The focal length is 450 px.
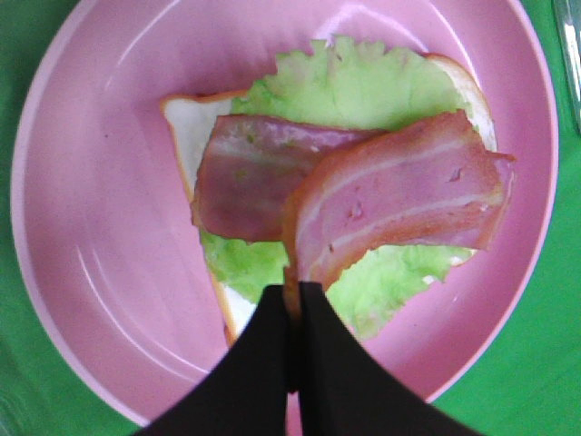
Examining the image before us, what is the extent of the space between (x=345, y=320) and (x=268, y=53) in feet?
0.363

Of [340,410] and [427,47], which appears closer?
[340,410]

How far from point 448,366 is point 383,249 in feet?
0.231

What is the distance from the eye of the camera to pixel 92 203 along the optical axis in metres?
0.157

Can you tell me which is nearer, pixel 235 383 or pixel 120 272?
pixel 235 383

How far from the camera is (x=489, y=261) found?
0.213m

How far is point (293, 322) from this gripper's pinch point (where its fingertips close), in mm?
18

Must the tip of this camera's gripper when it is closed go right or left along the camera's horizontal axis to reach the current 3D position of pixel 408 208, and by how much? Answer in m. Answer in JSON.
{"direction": "right", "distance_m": 0.044}

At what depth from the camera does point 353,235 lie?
0.502 ft

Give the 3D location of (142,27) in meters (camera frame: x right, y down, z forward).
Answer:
(-0.048, -0.056, 0.149)

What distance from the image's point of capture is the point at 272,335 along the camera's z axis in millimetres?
90

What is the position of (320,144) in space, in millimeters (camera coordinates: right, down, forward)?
(11, -19, 156)

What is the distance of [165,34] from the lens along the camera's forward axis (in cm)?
15.4

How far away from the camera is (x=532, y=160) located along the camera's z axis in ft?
0.645

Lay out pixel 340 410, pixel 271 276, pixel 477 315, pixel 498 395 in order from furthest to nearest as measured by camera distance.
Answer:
1. pixel 498 395
2. pixel 477 315
3. pixel 271 276
4. pixel 340 410

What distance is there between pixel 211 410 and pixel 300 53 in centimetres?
11.6

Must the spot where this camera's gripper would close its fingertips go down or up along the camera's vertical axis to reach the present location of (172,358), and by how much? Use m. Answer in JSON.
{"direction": "down", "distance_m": 0.032}

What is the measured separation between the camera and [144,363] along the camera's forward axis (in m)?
0.169

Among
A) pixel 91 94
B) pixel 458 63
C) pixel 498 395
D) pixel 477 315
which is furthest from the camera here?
pixel 498 395

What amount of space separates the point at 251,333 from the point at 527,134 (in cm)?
16.1

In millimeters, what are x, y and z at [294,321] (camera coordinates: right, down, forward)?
(1, 28, 103)

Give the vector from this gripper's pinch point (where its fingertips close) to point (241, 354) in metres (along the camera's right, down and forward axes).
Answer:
(-0.009, -0.003, -0.038)

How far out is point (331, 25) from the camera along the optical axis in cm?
17.6

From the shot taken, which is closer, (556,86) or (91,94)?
(91,94)

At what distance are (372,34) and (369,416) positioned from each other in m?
0.154

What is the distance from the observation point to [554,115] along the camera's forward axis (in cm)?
18.8

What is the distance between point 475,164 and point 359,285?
0.065m
